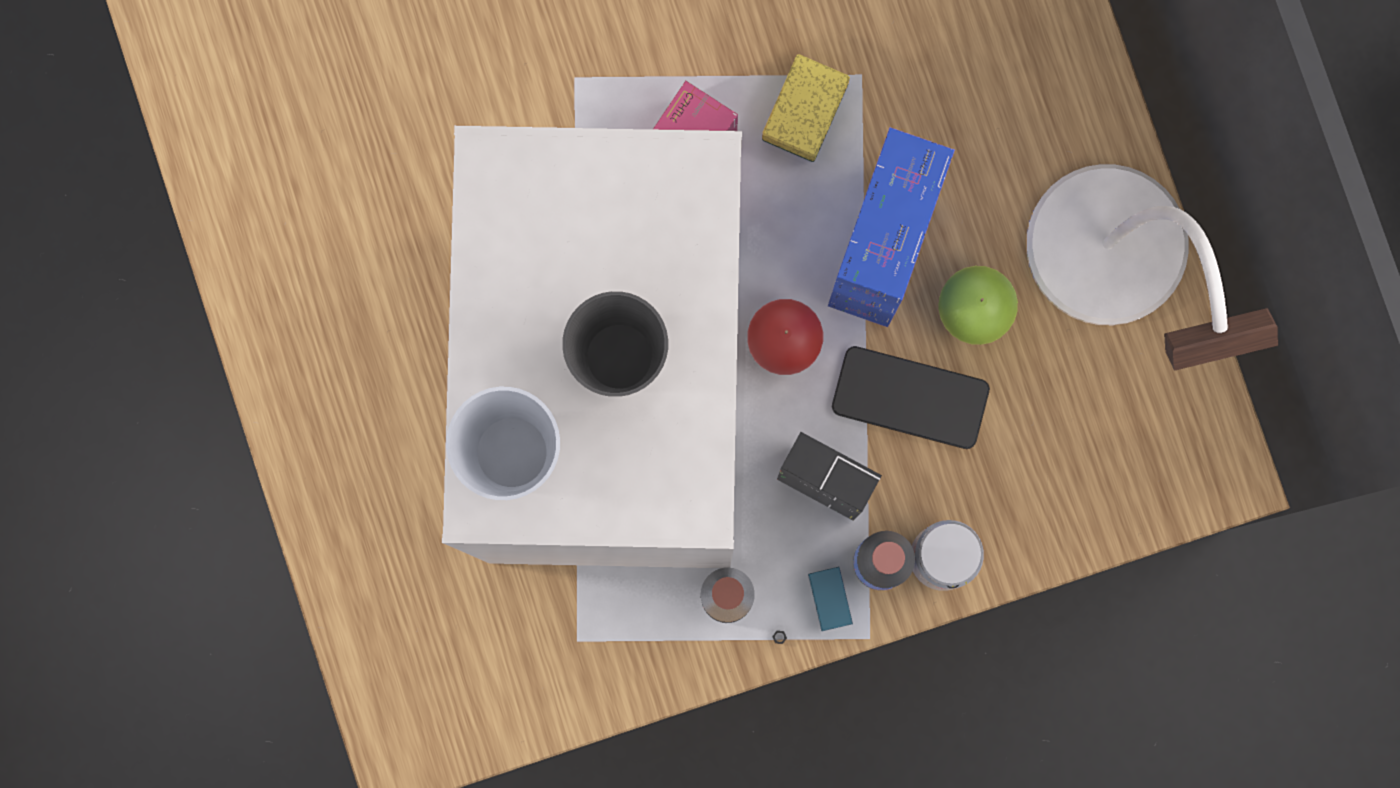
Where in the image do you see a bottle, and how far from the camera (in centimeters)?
[727, 595], 259.4 centimeters

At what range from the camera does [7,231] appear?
357.1 cm

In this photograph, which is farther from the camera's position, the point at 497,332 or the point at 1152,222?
the point at 1152,222

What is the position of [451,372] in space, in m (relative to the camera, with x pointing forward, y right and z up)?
(2.290, -0.204, 0.018)

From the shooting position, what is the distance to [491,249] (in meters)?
2.300

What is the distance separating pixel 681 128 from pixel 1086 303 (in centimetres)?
43.7

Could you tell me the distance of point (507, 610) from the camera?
2.754 meters

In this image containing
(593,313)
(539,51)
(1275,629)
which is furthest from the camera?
(1275,629)

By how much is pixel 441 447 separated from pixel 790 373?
35.4cm

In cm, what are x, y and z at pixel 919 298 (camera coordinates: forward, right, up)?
(278.2, 21.8, 9.5)

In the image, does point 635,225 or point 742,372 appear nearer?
point 635,225

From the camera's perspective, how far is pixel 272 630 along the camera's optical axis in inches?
138.62

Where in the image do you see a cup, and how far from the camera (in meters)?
(503, 443), 2.281 meters

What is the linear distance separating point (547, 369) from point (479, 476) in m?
0.109

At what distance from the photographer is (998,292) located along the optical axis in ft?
8.904

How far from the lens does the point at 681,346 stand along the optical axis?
2.292m

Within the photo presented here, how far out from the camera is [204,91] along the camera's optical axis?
2.805m

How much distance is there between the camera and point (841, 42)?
2807 mm

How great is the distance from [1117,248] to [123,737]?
4.837 feet
